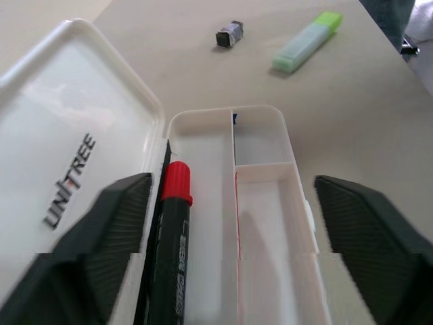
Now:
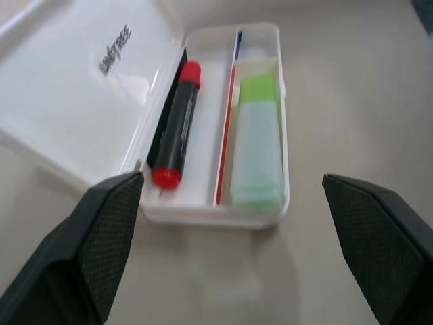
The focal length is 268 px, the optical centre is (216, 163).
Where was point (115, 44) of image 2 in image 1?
[70, 172]
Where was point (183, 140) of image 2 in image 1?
[179, 314]
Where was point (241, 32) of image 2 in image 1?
[235, 113]
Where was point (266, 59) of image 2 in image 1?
[278, 164]
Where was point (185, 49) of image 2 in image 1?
[167, 143]
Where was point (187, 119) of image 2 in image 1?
[181, 271]
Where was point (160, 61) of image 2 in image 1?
[137, 168]
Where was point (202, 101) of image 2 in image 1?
[196, 221]
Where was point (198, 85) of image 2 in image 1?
[189, 201]
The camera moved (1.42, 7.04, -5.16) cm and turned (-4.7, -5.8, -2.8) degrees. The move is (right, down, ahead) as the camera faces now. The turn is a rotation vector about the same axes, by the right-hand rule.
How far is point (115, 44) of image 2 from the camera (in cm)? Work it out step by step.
Match in image 1: (70, 172)
Lens distortion: small
With the camera's turn undone = (70, 172) rotated by (4.7, 5.8, 2.8) degrees = (104, 144)
Shift in y = 144 - 44 = 100 px
Pixels from centre = 144 - 163 = -19 px
Depth = (focal length * move down - pixels from centre * move ahead) / shift = (268 * 7.04 - (-19) * (-5.16)) / 100 = (1886.72 - 98.04) / 100 = 1788.68 / 100 = 17.9 cm
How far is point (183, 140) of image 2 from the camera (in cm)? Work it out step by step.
Match in image 1: (179, 314)
Lens distortion: small
With the camera's turn undone = (179, 314) rotated by (4.7, 5.8, 2.8) degrees = (201, 284)
Shift in y = 284 - 140 = 144 px
Pixels from centre = 284 - 163 = 121 px
Depth = (focal length * move down - pixels from centre * move ahead) / shift = (268 * 7.04 - 121 * (-5.16)) / 144 = (1886.72 - (-624.36)) / 144 = 2511.08 / 144 = 17.4 cm
